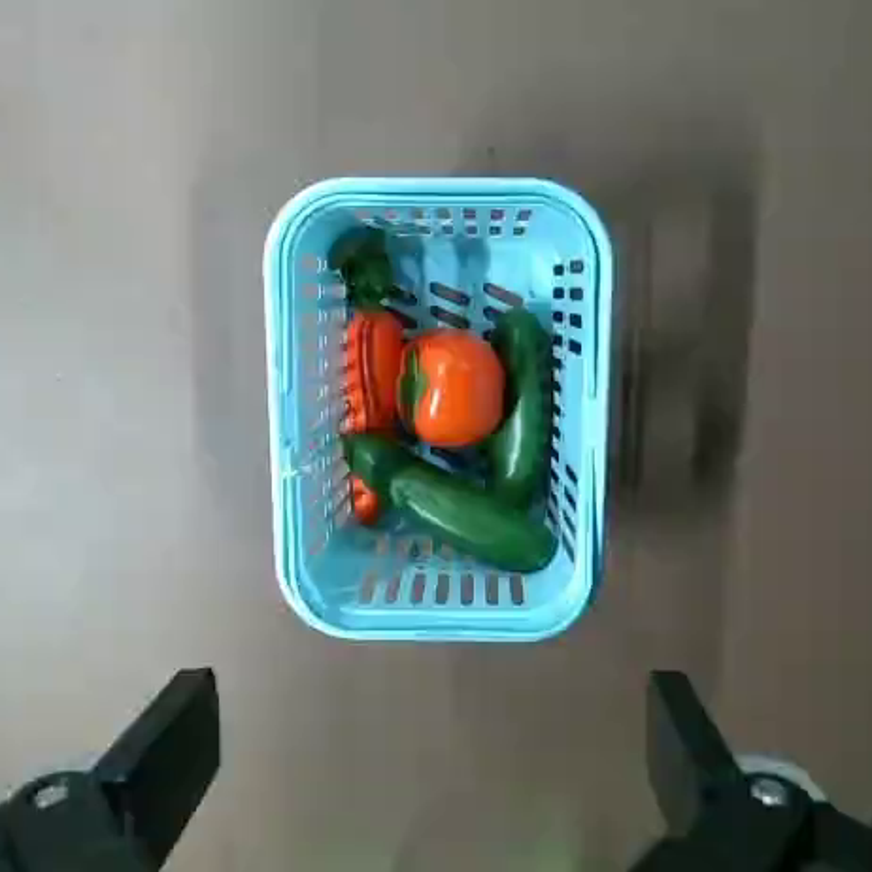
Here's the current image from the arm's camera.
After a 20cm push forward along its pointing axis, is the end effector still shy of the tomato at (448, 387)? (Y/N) Y
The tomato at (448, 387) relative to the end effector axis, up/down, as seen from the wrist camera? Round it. 4cm up
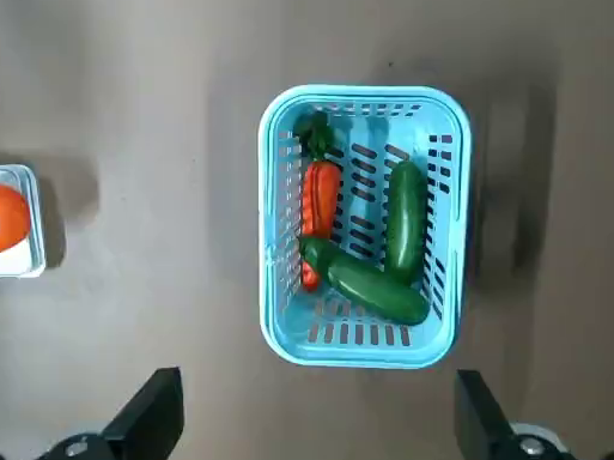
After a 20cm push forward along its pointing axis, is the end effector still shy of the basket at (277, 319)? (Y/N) Y
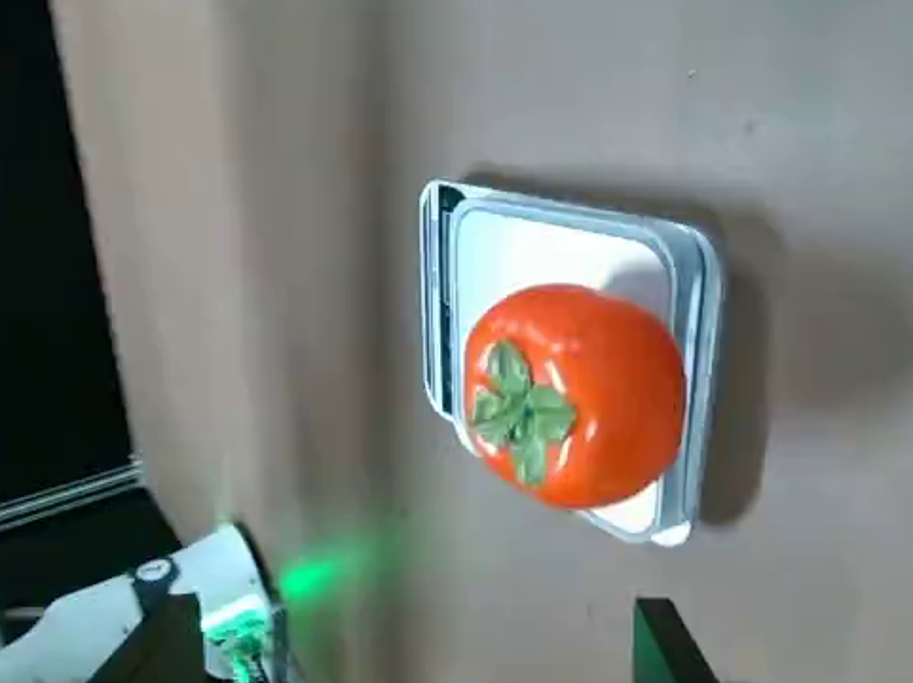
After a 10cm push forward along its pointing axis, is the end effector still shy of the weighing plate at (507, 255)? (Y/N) Y
